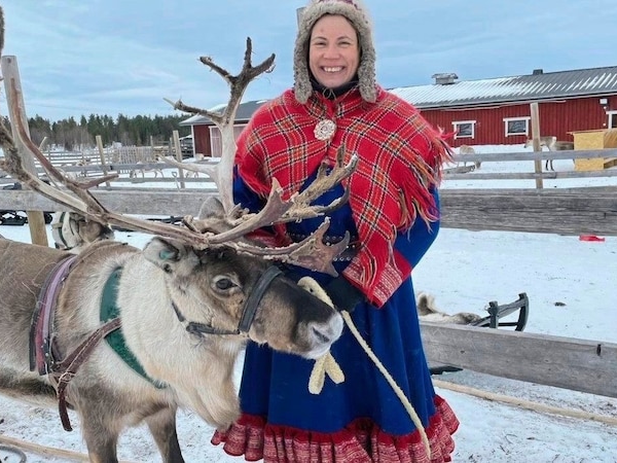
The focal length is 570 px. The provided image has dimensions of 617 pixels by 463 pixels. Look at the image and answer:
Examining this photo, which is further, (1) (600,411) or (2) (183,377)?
(1) (600,411)

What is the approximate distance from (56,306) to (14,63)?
2844 mm

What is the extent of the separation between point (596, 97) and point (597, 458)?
83.6 feet

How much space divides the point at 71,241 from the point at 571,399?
3385 millimetres

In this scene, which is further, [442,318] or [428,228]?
[442,318]

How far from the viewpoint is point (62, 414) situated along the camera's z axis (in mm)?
2215

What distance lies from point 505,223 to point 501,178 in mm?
9075

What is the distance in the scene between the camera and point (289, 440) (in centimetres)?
200

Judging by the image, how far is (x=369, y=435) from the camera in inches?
80.3

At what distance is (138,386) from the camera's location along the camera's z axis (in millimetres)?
2081

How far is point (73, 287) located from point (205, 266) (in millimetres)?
749

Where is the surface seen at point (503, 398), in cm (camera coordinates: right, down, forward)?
(113, 97, 341)

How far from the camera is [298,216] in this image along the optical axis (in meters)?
1.71

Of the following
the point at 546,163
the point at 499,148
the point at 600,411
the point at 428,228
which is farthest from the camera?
the point at 499,148

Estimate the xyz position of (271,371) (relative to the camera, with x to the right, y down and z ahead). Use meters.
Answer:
(-0.13, 0.51, 2.07)

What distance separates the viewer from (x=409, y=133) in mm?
1908

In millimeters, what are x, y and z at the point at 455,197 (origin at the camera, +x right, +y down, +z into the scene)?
(761, -179, 3028)

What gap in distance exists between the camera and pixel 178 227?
1744 mm

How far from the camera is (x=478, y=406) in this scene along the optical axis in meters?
3.35

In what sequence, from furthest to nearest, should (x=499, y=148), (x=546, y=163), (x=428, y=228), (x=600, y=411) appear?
(x=499, y=148) → (x=546, y=163) → (x=600, y=411) → (x=428, y=228)

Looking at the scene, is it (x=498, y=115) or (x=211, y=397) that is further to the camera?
(x=498, y=115)

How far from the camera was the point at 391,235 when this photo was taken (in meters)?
1.86

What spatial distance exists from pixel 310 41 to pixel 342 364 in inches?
44.3
